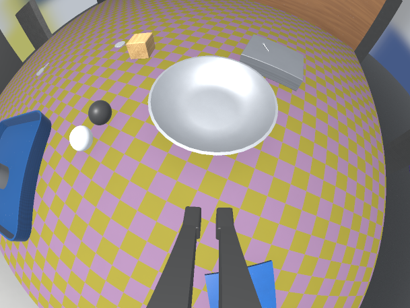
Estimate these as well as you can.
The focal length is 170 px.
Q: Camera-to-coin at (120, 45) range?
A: 26.5 centimetres
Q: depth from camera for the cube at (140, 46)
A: 21.9 centimetres
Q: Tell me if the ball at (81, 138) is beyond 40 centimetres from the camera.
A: no
